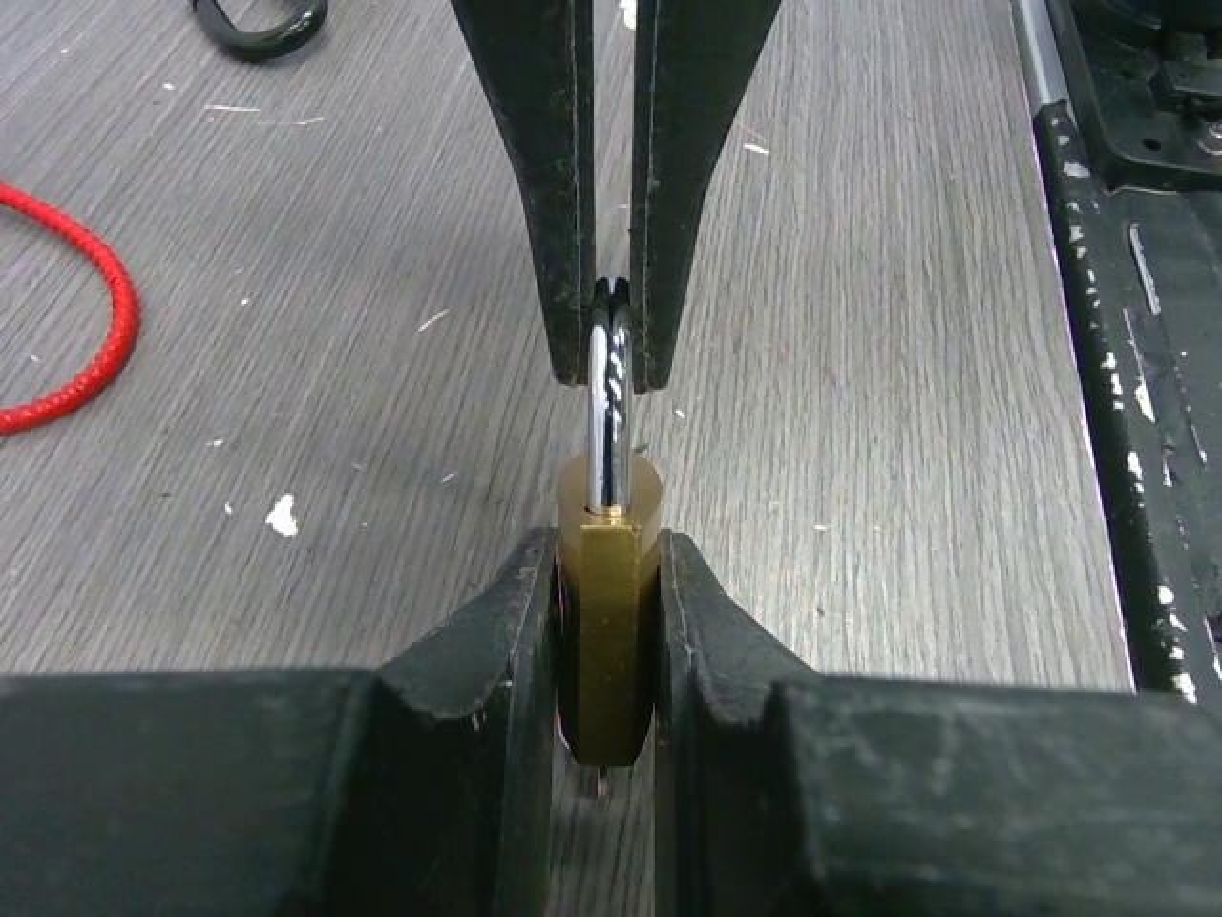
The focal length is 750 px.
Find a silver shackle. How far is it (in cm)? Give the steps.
Position in the image: (608, 335)
Edges: (611, 314), (611, 512)
Apparent size = 512 - 314 = 198 px
Real size ~ 2.9 cm
Distance = focal length * real size / apparent size = 750 * 2.9 / 198 = 11.0 cm
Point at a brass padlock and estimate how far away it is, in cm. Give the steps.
Position in the image: (608, 549)
Edges: (610, 312), (610, 767)
Apparent size = 767 - 312 = 455 px
Real size ~ 6.9 cm
Distance = focal length * real size / apparent size = 750 * 6.9 / 455 = 11.4 cm
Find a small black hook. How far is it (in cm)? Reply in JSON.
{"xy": [273, 42], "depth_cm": 24.6}
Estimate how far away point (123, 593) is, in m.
0.16
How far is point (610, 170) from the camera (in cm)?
23.5
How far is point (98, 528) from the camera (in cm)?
16.3
